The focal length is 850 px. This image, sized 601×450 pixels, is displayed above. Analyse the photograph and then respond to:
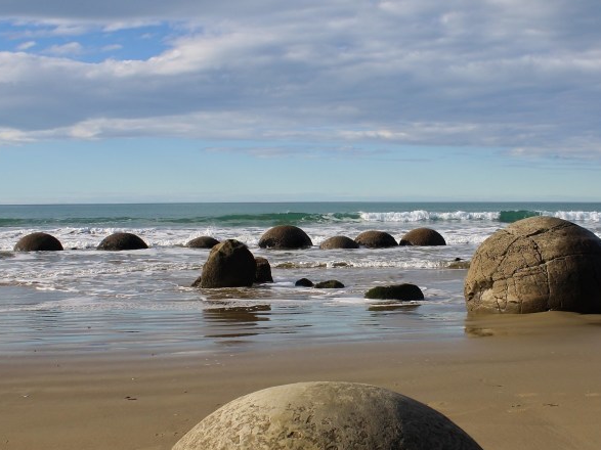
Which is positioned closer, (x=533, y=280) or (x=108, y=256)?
(x=533, y=280)

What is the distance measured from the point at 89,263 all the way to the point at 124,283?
595cm

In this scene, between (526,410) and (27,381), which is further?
(27,381)

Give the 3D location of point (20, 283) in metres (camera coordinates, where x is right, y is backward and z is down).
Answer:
(-5.34, -16.89, 1.15)

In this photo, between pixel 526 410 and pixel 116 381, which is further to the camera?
pixel 116 381

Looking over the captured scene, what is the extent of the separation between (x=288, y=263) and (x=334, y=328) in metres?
11.9

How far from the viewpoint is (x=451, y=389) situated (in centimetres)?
616

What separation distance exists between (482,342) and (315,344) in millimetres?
1716

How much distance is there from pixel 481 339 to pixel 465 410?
3415mm

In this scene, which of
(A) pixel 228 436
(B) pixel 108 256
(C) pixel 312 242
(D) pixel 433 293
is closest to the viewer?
(A) pixel 228 436

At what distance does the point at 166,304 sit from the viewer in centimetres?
1315

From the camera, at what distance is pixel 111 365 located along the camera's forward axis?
751cm

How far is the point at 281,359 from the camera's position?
25.5 ft

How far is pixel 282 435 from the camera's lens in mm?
3006

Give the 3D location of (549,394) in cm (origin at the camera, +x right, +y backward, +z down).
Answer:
(178, -589, 121)

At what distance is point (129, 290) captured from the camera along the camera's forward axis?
15262 mm

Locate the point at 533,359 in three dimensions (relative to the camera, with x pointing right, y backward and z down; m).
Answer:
(2.08, -7.38, 1.20)

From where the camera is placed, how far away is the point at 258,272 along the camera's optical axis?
56.2ft

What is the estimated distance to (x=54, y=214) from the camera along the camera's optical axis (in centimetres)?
7705

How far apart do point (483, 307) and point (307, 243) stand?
18.2 meters

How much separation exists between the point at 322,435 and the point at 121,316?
8706mm

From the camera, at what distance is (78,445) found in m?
4.95

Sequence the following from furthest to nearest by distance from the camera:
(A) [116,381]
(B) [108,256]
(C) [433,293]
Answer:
(B) [108,256], (C) [433,293], (A) [116,381]
